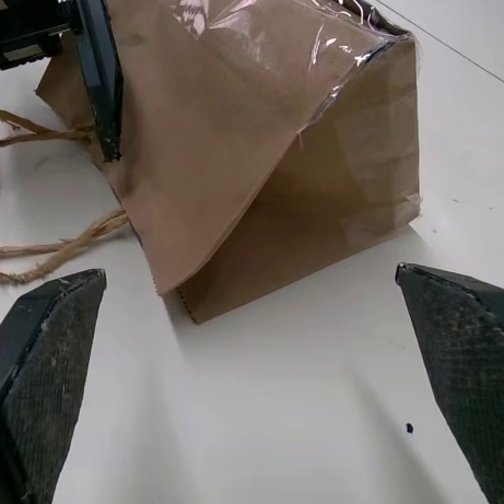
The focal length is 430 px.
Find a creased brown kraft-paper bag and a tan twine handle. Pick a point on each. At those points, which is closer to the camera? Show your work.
Creased brown kraft-paper bag: at (268, 165), depth ≈ 14.8 cm
Tan twine handle: at (63, 252), depth ≈ 19.6 cm
Depths: 14.8 < 19.6
Answer: creased brown kraft-paper bag
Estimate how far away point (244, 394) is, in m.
0.156
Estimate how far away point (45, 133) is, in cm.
24.4
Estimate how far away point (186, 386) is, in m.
0.158
